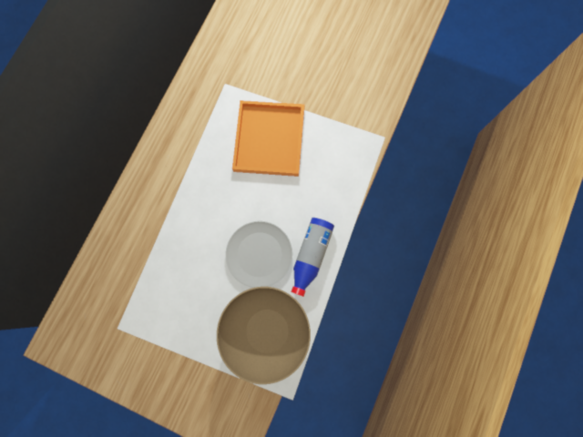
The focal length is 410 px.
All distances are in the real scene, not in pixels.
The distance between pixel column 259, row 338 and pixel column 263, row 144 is 43 cm.
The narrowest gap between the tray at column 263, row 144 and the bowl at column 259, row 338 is 26 cm.
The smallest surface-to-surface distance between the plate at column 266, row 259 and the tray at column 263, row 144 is 11 cm.
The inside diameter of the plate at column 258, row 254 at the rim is 14 cm.
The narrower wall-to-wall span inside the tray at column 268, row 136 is 14 cm.
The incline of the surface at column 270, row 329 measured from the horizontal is 0 degrees.
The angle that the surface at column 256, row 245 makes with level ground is 0 degrees.
